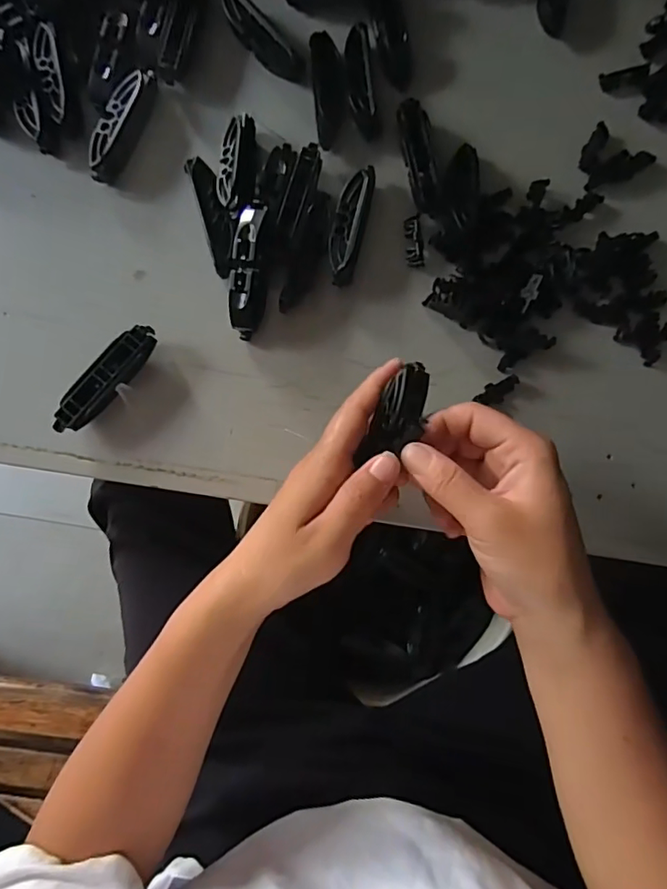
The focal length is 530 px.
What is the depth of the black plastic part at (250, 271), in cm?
32.5
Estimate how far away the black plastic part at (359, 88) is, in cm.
35.0
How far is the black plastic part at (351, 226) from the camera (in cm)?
34.2
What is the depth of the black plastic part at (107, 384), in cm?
33.0
